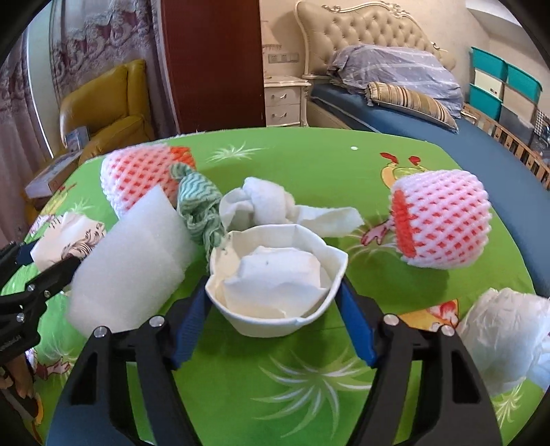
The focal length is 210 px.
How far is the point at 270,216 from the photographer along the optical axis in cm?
14.2

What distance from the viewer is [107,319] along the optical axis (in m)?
0.077

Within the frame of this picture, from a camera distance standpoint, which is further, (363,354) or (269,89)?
(269,89)

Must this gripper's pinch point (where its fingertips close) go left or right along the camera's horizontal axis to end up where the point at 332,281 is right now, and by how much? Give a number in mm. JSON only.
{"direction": "right", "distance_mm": 30}

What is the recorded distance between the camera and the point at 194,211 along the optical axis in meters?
0.133

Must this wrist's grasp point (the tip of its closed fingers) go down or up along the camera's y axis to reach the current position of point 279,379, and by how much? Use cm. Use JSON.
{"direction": "down", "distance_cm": 5.0}

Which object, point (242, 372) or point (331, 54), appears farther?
point (331, 54)

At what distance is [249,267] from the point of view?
0.105 metres

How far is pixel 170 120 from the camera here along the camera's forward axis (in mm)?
1356

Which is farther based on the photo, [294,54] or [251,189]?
[294,54]

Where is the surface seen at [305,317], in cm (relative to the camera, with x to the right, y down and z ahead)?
(1.5, 4.5, 9.6)

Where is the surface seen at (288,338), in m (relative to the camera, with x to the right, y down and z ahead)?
(0.009, 0.067, 0.114)

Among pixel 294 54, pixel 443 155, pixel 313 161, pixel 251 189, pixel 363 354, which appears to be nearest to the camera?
pixel 363 354

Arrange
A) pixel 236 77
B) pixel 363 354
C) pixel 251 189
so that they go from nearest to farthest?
pixel 363 354
pixel 251 189
pixel 236 77

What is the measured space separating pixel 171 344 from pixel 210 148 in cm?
28.1

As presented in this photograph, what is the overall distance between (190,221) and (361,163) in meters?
0.214

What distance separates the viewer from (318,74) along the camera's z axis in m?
1.393

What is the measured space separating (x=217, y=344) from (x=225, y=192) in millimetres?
146

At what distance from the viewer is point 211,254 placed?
12.0 cm

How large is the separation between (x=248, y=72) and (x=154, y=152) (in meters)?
0.495

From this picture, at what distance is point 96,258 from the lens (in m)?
0.081

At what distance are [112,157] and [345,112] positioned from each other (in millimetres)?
1317

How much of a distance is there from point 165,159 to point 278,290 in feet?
0.476

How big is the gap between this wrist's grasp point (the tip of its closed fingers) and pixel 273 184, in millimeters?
71

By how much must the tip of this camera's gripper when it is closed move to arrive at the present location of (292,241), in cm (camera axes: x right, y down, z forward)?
(1.0, -2.7, 0.1)

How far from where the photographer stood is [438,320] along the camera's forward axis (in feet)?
0.350

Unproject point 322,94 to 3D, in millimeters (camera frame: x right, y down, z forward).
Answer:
(359, -991, 1350)
